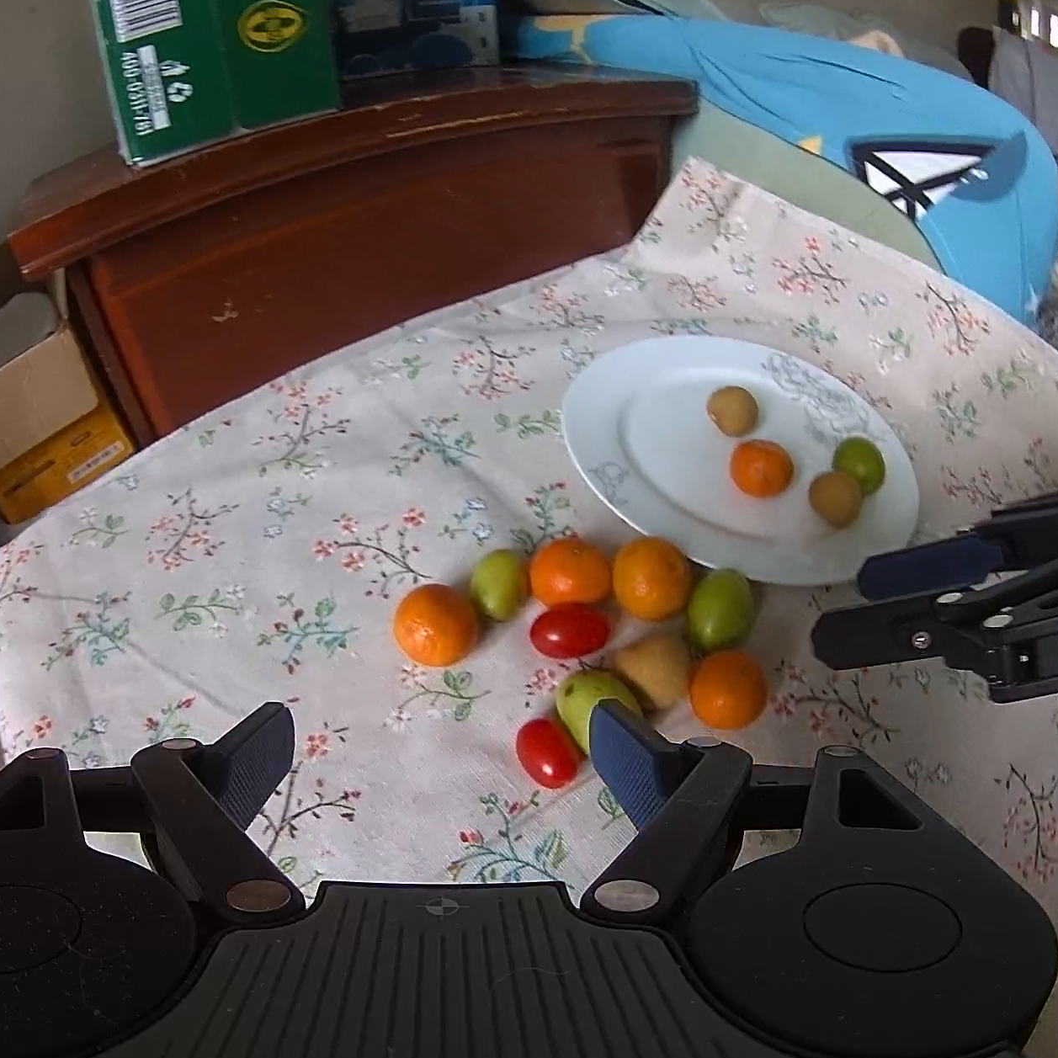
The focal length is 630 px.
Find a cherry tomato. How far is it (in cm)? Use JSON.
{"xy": [548, 752], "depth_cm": 20.2}
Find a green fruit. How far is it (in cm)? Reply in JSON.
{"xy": [720, 612], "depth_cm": 22.5}
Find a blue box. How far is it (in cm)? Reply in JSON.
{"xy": [389, 23], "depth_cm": 41.5}
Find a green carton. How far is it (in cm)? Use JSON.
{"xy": [206, 61], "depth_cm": 21.4}
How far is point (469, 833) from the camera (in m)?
0.20
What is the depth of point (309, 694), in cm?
24.2
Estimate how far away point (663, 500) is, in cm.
28.1
